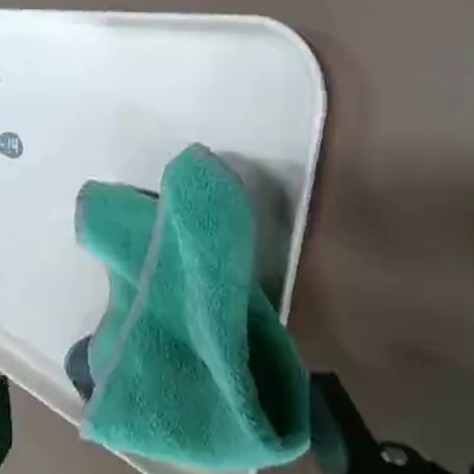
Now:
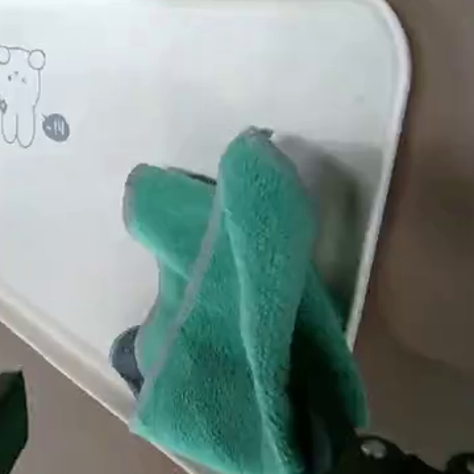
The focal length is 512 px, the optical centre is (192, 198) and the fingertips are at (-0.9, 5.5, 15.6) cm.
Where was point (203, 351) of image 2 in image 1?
[152, 352]
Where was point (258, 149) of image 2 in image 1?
[205, 161]
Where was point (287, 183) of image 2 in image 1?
[234, 189]
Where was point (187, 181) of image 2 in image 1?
[133, 194]
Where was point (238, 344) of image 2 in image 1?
[186, 341]
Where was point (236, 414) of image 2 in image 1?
[184, 404]
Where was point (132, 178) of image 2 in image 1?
[82, 193]
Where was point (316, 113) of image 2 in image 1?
[248, 135]
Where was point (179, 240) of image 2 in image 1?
[128, 248]
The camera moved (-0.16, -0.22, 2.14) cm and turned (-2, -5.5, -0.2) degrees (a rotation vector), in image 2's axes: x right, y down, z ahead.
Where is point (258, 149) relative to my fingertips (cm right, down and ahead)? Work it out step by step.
Same point in image 1: (205, 161)
Lens distortion: too large to triangulate
Depth by eye ~ 15.0 cm
Right of the camera = (x - centre x) * depth / focal length = (258 - 192) * 15.0 / 512 = 1.9 cm
Down from the camera = (y - centre y) * depth / focal length = (149 - 198) * 15.0 / 512 = -1.4 cm
Offset = (right, down, depth) - fingertips = (1.9, -1.4, 15.0) - (-0.9, 5.5, 15.6) = (2.8, -6.9, -0.6) cm
Between the fingers? no
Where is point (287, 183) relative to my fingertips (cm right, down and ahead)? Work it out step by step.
Same point in image 1: (234, 189)
Lens distortion: too large to triangulate
Depth by eye ~ 14.5 cm
Right of the camera = (x - centre x) * depth / focal length = (287 - 192) * 14.5 / 512 = 2.7 cm
Down from the camera = (y - centre y) * depth / focal length = (183 - 198) * 14.5 / 512 = -0.4 cm
Offset = (right, down, depth) - fingertips = (2.7, -0.4, 14.5) - (-0.9, 5.5, 15.6) = (3.6, -5.9, -1.1) cm
Between the fingers? no
